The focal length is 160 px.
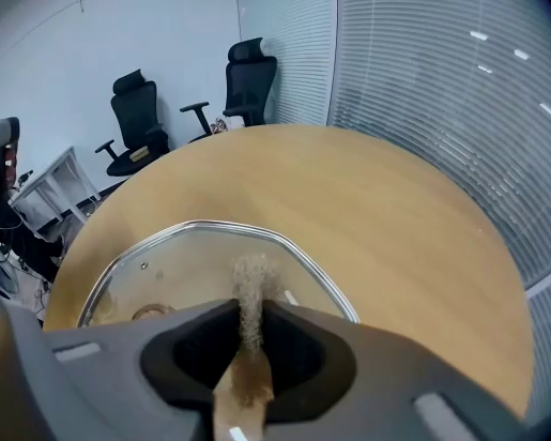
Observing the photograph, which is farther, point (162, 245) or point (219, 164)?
point (219, 164)

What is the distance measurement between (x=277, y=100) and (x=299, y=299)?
1.377 meters

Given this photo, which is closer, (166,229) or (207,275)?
(207,275)

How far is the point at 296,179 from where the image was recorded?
11.65 inches

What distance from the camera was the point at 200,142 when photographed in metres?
0.417

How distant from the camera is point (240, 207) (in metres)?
0.240

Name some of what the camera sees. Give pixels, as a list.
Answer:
- glass pot lid (179, 270)

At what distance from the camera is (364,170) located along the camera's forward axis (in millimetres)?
338

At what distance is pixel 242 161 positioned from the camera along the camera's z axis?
0.338 meters

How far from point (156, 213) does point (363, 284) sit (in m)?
0.310

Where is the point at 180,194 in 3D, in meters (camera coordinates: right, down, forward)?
(-0.169, -0.048, 0.257)

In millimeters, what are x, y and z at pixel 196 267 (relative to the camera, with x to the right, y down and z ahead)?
(-90, 54, 167)

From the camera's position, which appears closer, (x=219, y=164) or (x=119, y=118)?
(x=219, y=164)

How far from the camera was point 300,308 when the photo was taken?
0.091 metres

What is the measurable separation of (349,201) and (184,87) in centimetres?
188.7

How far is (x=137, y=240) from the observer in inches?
7.31

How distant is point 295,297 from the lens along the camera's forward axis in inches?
6.07

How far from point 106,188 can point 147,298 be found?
2.348m
